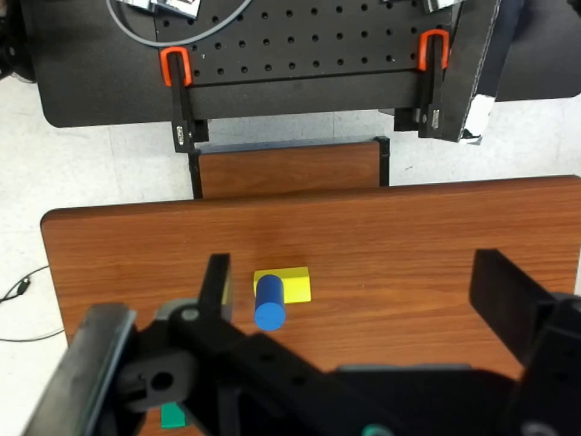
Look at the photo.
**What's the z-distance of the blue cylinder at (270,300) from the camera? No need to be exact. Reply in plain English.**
The depth is 397 millimetres.

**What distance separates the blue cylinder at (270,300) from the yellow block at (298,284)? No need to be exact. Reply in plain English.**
72 millimetres or so.

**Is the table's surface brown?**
Yes, it's brown.

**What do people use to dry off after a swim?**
A towel.

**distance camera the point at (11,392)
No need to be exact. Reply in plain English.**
Roughly 1498 millimetres from the viewpoint.

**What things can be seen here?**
There is a wooden table with a blue cylinder, a yellow block and a green object, plus orange and black clamps, cables, a black perforated board and a black gripper.

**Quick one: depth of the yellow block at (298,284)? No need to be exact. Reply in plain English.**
That's 464 millimetres.

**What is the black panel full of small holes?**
It is a perforated board, like a pegboard.

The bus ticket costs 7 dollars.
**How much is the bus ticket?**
The bus ticket costs 7 dollars.

